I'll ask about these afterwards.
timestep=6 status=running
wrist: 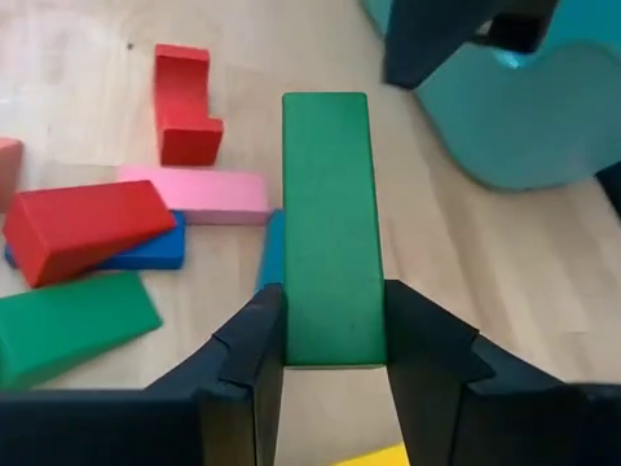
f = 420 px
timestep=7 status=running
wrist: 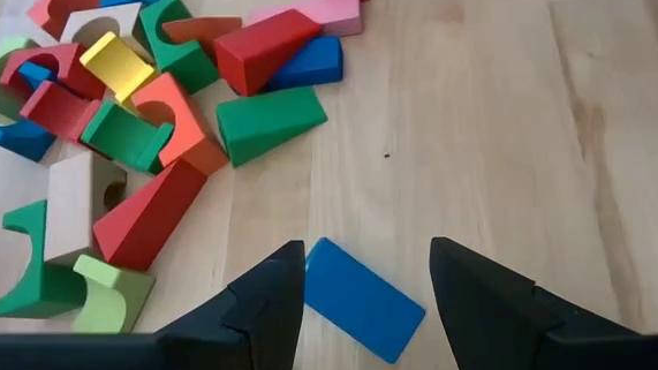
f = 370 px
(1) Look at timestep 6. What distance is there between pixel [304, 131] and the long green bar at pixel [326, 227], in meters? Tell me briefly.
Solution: My estimate is 0.028 m.
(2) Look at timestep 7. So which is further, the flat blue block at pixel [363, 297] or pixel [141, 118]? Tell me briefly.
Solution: Pixel [141, 118] is further away.
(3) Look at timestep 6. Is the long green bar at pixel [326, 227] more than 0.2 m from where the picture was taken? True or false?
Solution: false
